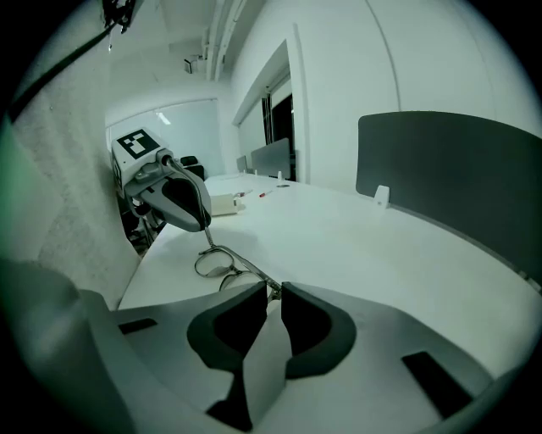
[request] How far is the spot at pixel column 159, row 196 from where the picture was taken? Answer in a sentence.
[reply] It's 14.5 centimetres away.
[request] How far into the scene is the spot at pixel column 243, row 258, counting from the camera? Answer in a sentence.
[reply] It's 17.9 centimetres away.
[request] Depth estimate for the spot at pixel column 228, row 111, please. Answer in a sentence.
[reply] It's roughly 216.7 centimetres from the lens.
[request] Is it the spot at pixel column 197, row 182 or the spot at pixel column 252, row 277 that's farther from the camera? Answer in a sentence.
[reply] The spot at pixel column 197, row 182 is further.
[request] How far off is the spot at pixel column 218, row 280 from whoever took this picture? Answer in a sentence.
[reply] It's about 14.2 centimetres away.
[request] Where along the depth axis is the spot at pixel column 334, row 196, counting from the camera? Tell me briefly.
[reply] Around 42.3 centimetres.
